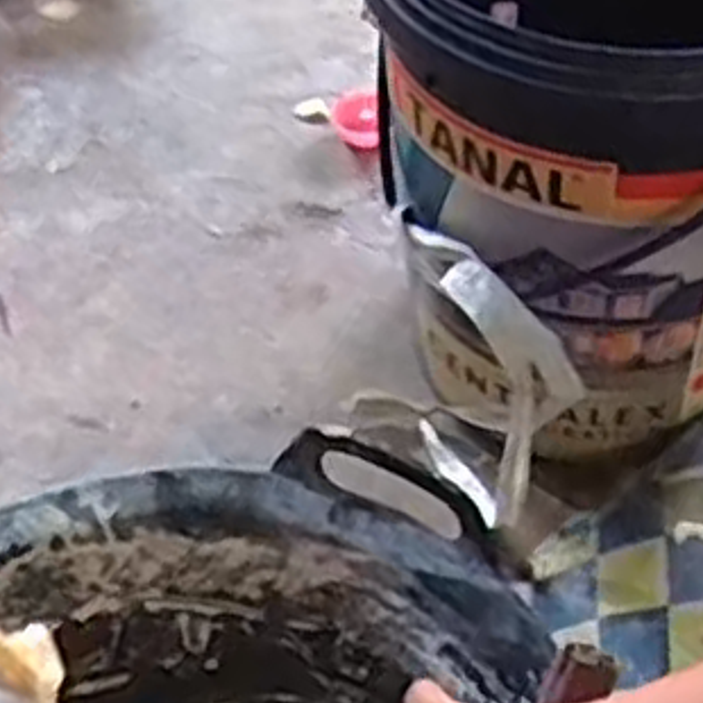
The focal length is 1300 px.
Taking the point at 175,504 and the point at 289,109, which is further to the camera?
the point at 289,109

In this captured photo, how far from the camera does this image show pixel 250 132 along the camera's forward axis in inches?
46.11

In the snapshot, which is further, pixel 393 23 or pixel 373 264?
pixel 373 264

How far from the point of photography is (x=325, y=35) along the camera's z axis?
1.261 meters

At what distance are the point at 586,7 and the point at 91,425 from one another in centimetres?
45.3

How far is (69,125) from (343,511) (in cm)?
61.1

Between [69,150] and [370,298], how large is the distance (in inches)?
12.35

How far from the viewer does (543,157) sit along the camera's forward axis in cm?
69.3

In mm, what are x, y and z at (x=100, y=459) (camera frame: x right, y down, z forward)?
(-169, 72, 937)

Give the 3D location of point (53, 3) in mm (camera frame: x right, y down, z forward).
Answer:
(-290, -343, 1308)

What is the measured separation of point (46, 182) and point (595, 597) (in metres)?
0.594

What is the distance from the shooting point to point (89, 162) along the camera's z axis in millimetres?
1148

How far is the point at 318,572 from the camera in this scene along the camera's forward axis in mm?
713

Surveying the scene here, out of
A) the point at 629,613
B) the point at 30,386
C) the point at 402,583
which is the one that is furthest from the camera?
the point at 30,386

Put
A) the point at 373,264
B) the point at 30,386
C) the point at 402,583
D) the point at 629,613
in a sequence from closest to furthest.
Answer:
the point at 402,583 → the point at 629,613 → the point at 30,386 → the point at 373,264

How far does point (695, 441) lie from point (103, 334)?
44.7cm

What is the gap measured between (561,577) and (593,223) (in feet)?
0.823

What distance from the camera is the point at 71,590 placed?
2.387ft

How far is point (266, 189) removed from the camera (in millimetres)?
1129

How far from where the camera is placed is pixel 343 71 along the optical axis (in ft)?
3.983

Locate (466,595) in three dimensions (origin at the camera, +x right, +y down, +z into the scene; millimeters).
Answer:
(58, 120, 657)

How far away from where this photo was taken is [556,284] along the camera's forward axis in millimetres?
763
